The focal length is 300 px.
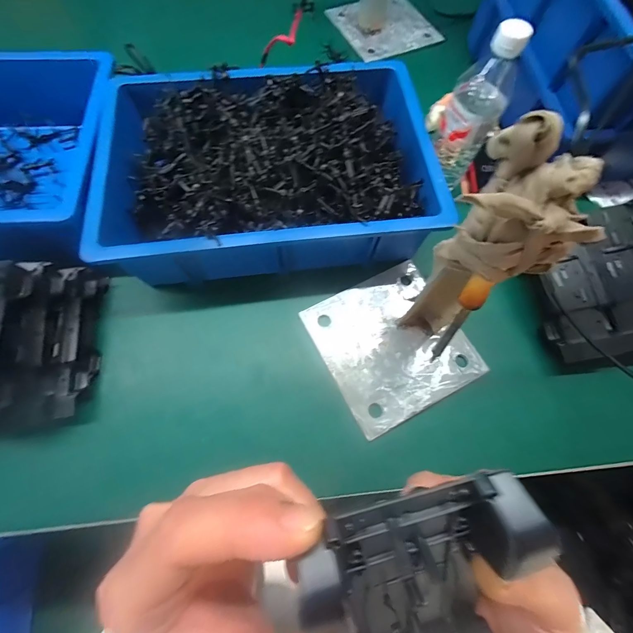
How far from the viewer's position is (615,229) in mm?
405

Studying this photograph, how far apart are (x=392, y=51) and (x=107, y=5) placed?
0.792 meters

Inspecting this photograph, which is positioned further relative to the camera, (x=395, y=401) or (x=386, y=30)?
(x=386, y=30)

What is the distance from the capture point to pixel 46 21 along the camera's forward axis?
2.514 feet

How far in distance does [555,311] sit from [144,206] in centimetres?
59.8

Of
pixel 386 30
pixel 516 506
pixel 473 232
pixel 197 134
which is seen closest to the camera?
pixel 516 506

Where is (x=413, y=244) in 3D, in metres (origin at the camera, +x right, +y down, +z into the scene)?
(0.146, -0.108, 0.457)

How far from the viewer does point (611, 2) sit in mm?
363

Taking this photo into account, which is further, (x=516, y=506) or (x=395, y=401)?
(x=395, y=401)

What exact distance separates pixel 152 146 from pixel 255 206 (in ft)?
0.631

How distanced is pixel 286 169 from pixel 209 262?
0.168 meters

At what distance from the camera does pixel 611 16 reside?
1.194 feet

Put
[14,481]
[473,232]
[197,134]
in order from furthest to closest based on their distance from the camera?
[14,481] > [197,134] > [473,232]

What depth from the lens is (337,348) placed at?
42.3cm

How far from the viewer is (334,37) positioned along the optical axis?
658 millimetres

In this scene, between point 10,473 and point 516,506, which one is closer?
point 516,506

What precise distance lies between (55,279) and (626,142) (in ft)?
2.826

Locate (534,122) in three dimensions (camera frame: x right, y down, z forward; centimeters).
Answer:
(12.4, -11.0, 17.2)

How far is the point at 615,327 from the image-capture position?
40.3cm

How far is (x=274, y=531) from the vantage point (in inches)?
3.40

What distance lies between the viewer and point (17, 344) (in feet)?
1.170

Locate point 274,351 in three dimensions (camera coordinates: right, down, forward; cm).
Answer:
(-6.0, 5.0, 42.8)

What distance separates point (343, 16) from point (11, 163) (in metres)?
0.741
